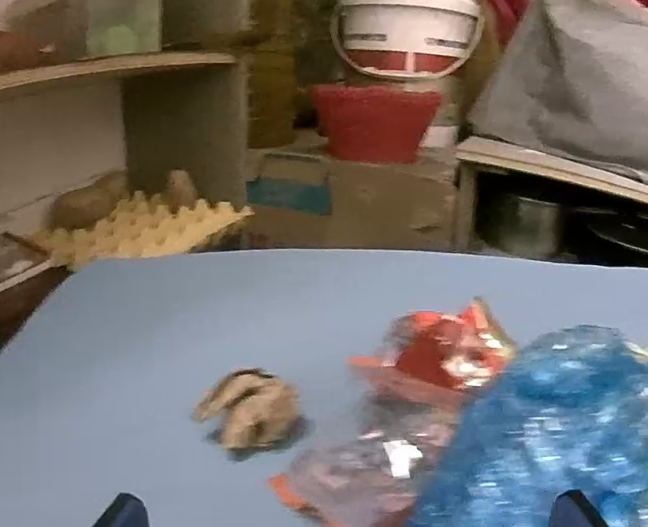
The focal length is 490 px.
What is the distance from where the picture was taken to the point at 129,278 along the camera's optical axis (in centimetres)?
45.0

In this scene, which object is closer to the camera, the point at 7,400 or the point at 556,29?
the point at 7,400

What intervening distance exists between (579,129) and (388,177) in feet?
1.325

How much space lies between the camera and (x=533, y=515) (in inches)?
5.54

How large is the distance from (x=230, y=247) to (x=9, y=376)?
0.507 meters

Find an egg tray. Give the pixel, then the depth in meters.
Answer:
[154, 227], 0.728 meters

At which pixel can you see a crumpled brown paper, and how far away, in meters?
(250, 410), 0.245 meters

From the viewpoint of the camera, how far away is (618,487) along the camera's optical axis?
13.6 centimetres

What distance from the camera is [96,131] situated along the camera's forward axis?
80.1cm

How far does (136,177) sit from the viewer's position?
0.890 meters

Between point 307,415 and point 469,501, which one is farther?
point 307,415

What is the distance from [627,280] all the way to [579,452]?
0.413 meters

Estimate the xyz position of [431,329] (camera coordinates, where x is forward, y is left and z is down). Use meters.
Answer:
(0.249, -0.055, 0.034)

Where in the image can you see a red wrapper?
[441, 354]

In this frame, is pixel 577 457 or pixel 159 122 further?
pixel 159 122

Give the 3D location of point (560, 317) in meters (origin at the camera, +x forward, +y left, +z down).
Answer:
(0.389, -0.205, 0.041)

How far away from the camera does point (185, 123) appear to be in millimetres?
813

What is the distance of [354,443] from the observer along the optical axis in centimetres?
24.6

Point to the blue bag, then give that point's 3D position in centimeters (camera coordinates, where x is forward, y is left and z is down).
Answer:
(544, 466), at (14.6, -7.6, 6.7)

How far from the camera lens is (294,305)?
1.298 feet

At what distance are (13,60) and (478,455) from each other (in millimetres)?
562
